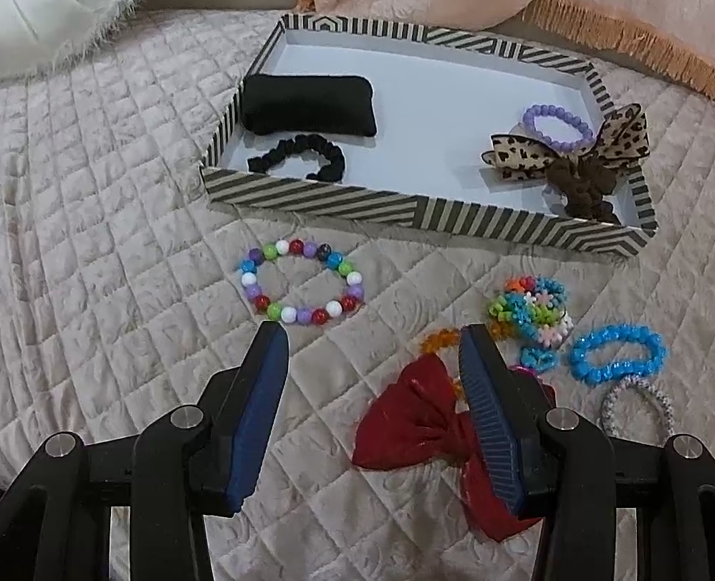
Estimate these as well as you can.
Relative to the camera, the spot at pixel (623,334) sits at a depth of 25.6 cm.
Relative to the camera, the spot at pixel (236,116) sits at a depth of 31.9 cm.
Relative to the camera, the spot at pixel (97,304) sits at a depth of 25.8 cm.
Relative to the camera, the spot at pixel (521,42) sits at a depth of 45.2 cm.
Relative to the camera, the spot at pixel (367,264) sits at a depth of 28.6 cm.
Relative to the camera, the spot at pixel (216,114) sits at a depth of 35.7 cm.
